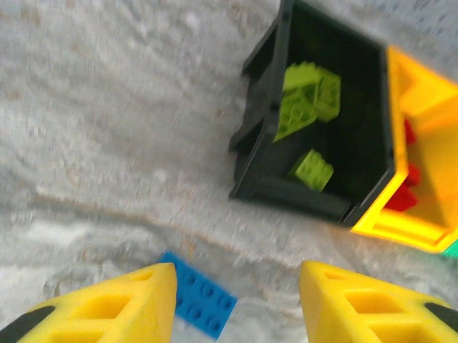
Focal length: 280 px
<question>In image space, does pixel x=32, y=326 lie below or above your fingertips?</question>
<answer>below</answer>
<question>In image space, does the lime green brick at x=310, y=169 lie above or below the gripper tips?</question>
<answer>above</answer>
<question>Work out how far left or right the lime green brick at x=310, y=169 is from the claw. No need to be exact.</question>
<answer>3 inches right</answer>
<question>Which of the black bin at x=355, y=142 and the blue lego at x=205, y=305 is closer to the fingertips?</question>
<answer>the blue lego</answer>
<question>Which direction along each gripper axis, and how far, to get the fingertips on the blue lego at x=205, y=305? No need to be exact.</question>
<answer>1 inch left, then 4 inches down, then 3 inches forward</answer>
